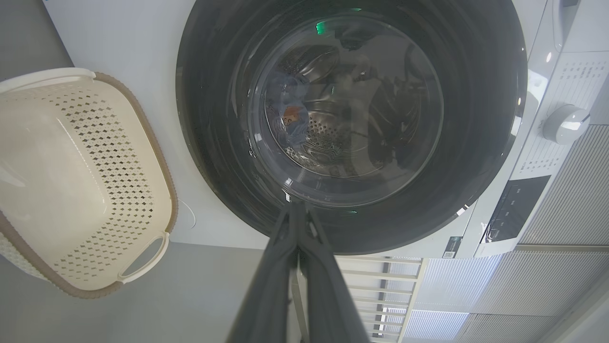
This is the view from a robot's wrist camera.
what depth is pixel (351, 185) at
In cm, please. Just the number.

44.0

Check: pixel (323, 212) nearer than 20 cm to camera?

no

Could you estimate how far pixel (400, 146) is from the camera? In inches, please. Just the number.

15.2

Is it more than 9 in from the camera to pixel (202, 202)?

yes

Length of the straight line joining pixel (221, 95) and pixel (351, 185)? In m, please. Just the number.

0.269

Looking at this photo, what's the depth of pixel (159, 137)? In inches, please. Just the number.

16.8

